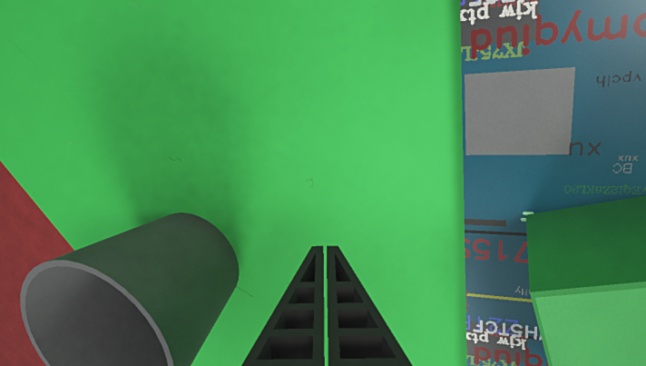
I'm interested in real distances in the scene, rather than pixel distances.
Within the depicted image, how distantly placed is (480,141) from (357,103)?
0.055 metres

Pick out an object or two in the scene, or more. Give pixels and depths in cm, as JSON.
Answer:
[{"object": "cube", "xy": [623, 297], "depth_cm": 13.2}, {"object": "cup", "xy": [109, 329], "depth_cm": 25.8}, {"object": "book", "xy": [567, 128], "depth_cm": 17.6}]

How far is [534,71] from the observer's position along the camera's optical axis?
0.567 feet

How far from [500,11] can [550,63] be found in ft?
0.084

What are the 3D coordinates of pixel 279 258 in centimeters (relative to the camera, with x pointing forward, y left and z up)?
(25.9, 2.3, -4.1)

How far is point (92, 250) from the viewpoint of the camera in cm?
21.1

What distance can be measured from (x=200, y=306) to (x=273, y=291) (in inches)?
2.07

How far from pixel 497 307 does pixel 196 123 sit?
17.0 centimetres

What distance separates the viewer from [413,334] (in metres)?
0.246

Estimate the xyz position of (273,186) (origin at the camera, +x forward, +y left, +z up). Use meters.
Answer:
(0.243, 0.025, -0.002)

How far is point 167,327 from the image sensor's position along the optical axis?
19.9 centimetres

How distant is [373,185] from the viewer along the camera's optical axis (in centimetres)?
22.4

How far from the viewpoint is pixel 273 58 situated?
0.218 m

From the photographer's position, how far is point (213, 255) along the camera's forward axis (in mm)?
249

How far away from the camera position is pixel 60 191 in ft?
0.987
